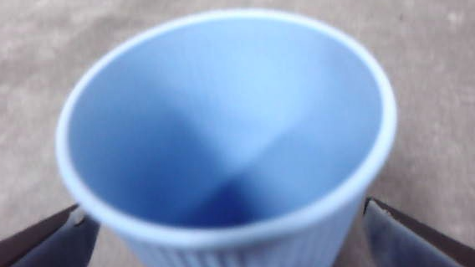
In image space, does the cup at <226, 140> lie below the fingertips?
no
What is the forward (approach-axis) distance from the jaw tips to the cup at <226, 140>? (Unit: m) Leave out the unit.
0.024
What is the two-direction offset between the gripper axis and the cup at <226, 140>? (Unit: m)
left: 0.003, then up: 0.015
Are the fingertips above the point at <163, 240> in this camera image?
yes
